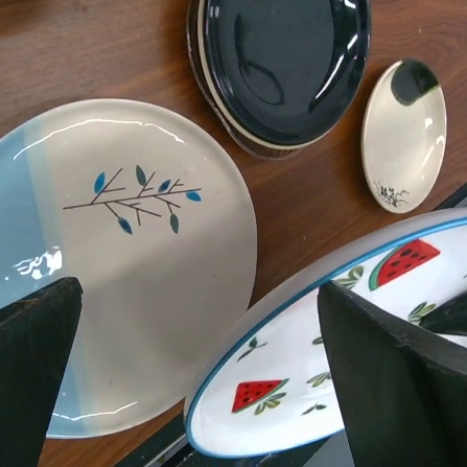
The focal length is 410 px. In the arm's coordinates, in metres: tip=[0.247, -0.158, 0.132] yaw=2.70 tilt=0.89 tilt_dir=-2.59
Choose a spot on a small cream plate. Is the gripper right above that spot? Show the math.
Small cream plate: pixel (405, 116)
Going straight down, the gripper lands at: (97, 239)
Error right in the image ≈ 0.329 m
Error up in the image ≈ 0.096 m
Image right, in the arm's axes = (cos(yaw), sin(yaw)) = (cos(2.70), sin(2.70)) = (-0.904, 0.427)
Image up, in the arm's axes = (-sin(yaw), cos(yaw)) = (-0.427, -0.904)
Move = error right · image right + error up · image up = 0.329 · (-0.904, 0.427) + 0.096 · (-0.427, -0.904) = (-0.338, 0.054) m
Target = tip + move = (0.247, -0.158) + (-0.338, 0.054) = (-0.091, -0.104) m
Distance to move = √((-0.338)² + 0.054²) = 0.342 m
Lined up (within 0.02 m)? 0.342 ≥ 0.02, so no
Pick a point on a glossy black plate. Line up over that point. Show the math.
Glossy black plate: pixel (287, 27)
Going straight down, the gripper lands at: (97, 239)
Error right in the image ≈ 0.135 m
Error up in the image ≈ 0.141 m
Image right, in the arm's axes = (cos(yaw), sin(yaw)) = (cos(2.70), sin(2.70)) = (-0.904, 0.427)
Image up, in the arm's axes = (-sin(yaw), cos(yaw)) = (-0.427, -0.904)
Move = error right · image right + error up · image up = 0.135 · (-0.904, 0.427) + 0.141 · (-0.427, -0.904) = (-0.182, -0.070) m
Target = tip + move = (0.247, -0.158) + (-0.182, -0.070) = (0.065, -0.228) m
Distance to move = √((-0.182)² + (-0.070)²) = 0.195 m
Lined up already (within 0.02 m)? 0.195 ≥ 0.02, so no
